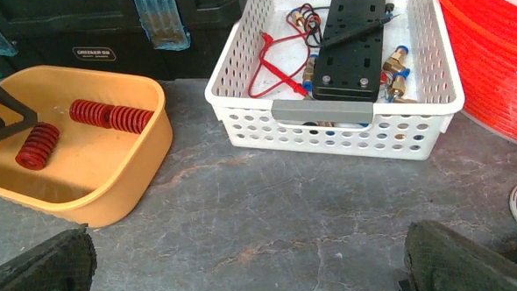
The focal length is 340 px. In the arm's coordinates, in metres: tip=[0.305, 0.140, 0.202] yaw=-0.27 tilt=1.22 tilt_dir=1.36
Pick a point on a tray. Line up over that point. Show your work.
Tray: pixel (125, 172)
Going straight down, the gripper lands: below the image
Error right in the image ≈ -0.124 m
Error up in the image ≈ 0.129 m
Image right, in the arm's axes = (cos(yaw), sin(yaw)) = (cos(-0.27), sin(-0.27)) = (0.964, -0.267)
Image up, in the arm's axes = (-sin(yaw), cos(yaw)) = (0.267, 0.964)
Move = error right · image right + error up · image up = -0.124 · (0.964, -0.267) + 0.129 · (0.267, 0.964) = (-0.085, 0.157) m
New position = tip + move = (0.305, 0.140) + (-0.085, 0.157) = (0.220, 0.297) m
Distance to move = √((-0.085)² + 0.157²) = 0.179 m
Lined up before the move (within 0.02 m)? 0.179 ≥ 0.02, so no
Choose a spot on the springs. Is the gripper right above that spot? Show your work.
Springs: pixel (109, 115)
Going straight down, the gripper lands: below the image
Error right in the image ≈ -0.188 m
Error up in the image ≈ 0.243 m
Image right, in the arm's axes = (cos(yaw), sin(yaw)) = (cos(-0.27), sin(-0.27)) = (0.964, -0.267)
Image up, in the arm's axes = (-sin(yaw), cos(yaw)) = (0.267, 0.964)
Move = error right · image right + error up · image up = -0.188 · (0.964, -0.267) + 0.243 · (0.267, 0.964) = (-0.116, 0.284) m
New position = tip + move = (0.305, 0.140) + (-0.116, 0.284) = (0.189, 0.424) m
Distance to move = √((-0.116)² + 0.284²) = 0.307 m
Lined up (within 0.02 m)? 0.307 ≥ 0.02, so no
